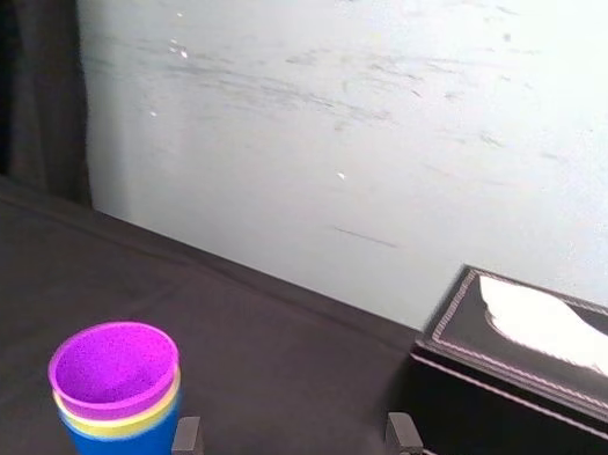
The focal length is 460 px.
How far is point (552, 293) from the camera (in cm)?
31.3
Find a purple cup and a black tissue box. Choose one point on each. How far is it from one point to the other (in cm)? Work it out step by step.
Purple cup: at (115, 369), depth ≈ 26.6 cm
Black tissue box: at (542, 423), depth ≈ 25.3 cm
Gap across the image ≈ 24.4 cm
Depth gap = 26.6 − 25.3 = 1.3 cm
Distance = √(gap across the image² + depth gap²) = √(24.4² + 1.3²) = 24.4 cm
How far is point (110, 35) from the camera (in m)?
0.846
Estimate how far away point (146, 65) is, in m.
0.827
